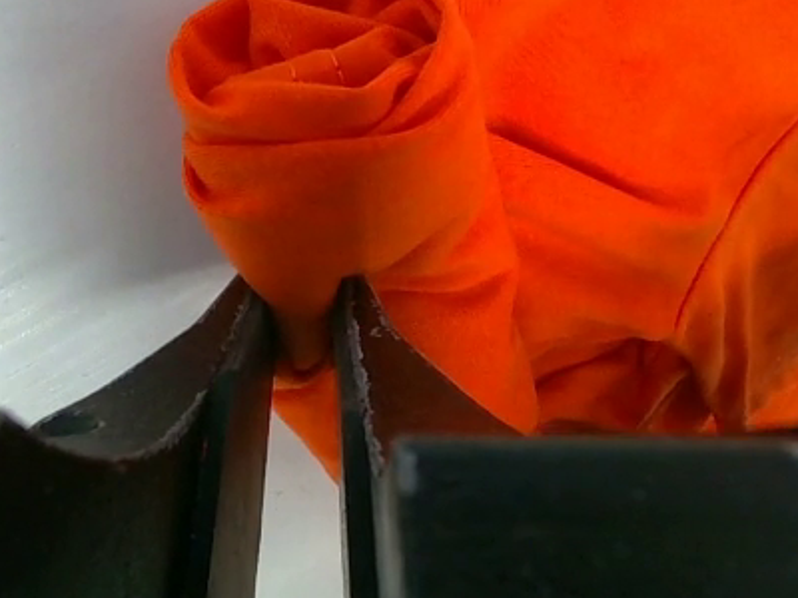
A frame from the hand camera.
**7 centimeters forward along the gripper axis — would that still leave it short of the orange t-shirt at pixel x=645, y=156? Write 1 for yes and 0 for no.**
0

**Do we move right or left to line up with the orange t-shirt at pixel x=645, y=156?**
right

